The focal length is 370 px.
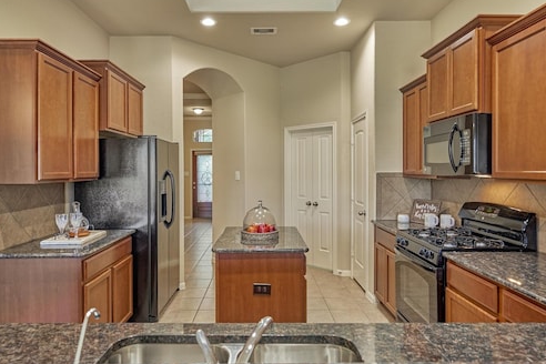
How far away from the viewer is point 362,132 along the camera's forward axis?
14.6 ft

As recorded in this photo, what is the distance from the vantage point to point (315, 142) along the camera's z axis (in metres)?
5.35

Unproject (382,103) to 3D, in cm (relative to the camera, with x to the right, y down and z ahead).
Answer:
(116, -83, 399)

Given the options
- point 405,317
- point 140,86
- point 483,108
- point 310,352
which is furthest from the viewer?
point 140,86

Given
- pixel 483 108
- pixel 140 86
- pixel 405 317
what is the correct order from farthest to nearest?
pixel 140 86 > pixel 405 317 > pixel 483 108

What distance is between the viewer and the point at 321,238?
5342mm

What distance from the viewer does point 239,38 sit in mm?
4481

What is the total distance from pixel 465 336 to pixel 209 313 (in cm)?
301

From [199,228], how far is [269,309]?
6.52 meters

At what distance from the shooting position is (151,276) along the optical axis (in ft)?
11.4

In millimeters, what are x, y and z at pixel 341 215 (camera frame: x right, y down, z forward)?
(901, 445, 5019)

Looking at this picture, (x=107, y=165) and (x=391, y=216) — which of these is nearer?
(x=107, y=165)

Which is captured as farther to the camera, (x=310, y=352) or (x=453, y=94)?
(x=453, y=94)

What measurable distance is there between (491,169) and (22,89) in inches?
123

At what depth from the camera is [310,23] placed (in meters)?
4.00

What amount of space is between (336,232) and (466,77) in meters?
2.88

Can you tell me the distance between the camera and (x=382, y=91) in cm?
398

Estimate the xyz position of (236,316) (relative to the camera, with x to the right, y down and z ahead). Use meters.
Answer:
(-0.26, 0.97, 2.74)

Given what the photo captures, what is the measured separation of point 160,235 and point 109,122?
1148mm

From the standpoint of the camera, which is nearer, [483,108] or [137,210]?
[483,108]

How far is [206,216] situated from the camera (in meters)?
10.8

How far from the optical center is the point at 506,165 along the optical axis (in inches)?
93.7

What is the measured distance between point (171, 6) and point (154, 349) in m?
3.36
